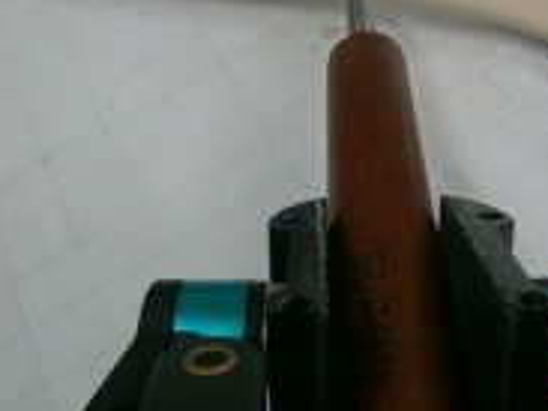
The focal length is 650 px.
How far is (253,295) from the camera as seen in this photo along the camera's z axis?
0.08 m

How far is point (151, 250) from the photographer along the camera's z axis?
0.21m

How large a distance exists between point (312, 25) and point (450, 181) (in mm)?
83

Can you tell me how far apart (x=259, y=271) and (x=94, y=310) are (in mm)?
52

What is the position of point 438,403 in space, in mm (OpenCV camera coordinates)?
(21, 26, 82)

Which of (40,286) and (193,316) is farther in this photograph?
(40,286)

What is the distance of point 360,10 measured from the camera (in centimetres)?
21.7

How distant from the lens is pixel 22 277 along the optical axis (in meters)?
0.21

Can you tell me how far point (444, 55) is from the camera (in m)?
0.22

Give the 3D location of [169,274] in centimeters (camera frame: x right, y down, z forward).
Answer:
(-3.2, 2.1, 20.2)

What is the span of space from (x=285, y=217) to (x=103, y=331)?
0.11m

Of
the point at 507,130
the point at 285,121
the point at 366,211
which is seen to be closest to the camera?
the point at 366,211

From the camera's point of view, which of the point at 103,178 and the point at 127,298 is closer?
the point at 127,298

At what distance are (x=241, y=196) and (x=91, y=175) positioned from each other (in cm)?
5.6

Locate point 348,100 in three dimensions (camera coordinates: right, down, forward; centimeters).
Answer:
(1.9, -2.6, 16.2)

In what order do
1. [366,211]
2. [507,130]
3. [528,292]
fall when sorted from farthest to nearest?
[507,130] > [366,211] > [528,292]

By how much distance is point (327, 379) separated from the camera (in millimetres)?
80

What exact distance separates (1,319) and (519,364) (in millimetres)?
177

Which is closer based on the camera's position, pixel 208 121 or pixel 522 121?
pixel 522 121

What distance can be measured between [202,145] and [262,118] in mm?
22

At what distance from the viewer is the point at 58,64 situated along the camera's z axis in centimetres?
26.0

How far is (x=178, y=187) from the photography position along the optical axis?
0.22m

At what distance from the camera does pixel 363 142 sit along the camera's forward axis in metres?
0.14
